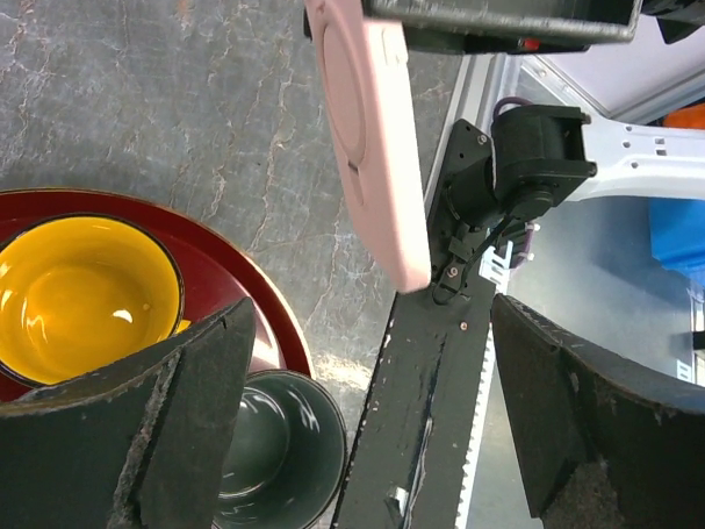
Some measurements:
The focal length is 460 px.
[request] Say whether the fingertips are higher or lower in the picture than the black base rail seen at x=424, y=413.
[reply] Higher.
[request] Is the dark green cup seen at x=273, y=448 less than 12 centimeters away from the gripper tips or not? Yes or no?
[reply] No.
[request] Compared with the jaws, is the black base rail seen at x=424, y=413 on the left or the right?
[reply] Right.
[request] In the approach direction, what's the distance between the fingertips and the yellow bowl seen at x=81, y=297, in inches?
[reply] 3.1 inches.
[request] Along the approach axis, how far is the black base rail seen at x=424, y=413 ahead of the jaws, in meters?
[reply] 0.067 meters.
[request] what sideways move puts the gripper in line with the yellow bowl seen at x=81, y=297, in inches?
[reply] Left by 7.4 inches.
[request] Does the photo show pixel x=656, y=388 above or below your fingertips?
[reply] Below.
